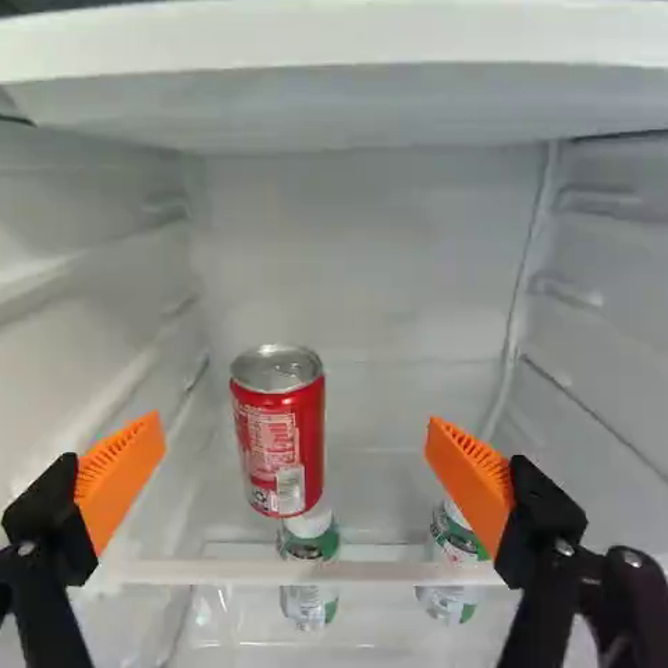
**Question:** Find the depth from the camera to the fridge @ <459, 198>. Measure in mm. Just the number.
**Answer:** 342

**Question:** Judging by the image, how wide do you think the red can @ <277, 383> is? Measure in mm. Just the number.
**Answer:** 53

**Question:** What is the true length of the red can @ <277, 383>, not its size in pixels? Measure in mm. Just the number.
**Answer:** 112

